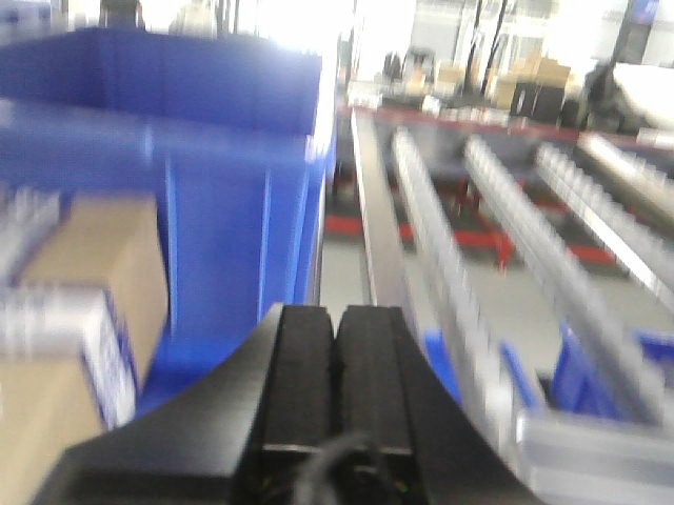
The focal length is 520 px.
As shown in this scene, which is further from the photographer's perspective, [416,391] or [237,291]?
[237,291]

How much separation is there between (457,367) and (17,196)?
1.248ft

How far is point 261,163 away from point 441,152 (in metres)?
0.929

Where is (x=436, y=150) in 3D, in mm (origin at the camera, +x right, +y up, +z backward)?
(254, 176, -1177)

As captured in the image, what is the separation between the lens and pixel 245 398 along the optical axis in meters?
0.080

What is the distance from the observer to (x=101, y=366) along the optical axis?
0.277m

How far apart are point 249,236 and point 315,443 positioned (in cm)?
27.0

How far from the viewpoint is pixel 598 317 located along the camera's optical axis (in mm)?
558

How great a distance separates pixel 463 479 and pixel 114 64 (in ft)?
2.605

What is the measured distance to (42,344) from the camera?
25.2cm

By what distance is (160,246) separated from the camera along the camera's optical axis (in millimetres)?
343

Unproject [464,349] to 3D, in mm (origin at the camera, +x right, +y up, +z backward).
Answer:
(131, -113, -487)

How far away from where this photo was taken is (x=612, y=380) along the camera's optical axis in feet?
1.634

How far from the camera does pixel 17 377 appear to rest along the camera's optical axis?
0.239 meters

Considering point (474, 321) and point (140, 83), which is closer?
point (474, 321)

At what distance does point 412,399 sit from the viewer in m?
0.085

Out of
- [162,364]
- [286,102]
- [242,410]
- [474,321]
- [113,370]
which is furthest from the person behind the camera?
[286,102]

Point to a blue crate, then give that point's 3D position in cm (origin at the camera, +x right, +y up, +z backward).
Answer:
[211,159], at (-6.8, 4.2, -31.2)
